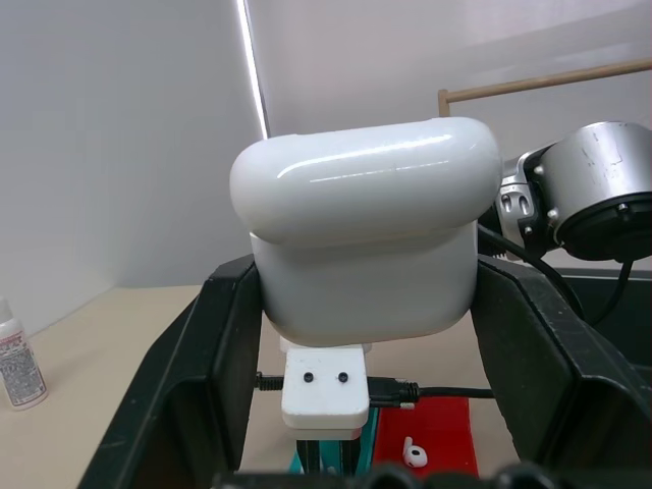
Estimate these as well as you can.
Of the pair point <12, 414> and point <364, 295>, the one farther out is point <12, 414>.
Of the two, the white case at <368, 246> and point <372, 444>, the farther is point <372, 444>.
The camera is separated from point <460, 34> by 0.915 m.
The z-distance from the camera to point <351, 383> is 0.227 m.
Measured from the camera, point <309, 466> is 0.258 m away.
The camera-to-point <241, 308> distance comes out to 0.078 m.
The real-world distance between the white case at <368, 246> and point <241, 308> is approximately 0.029 m.
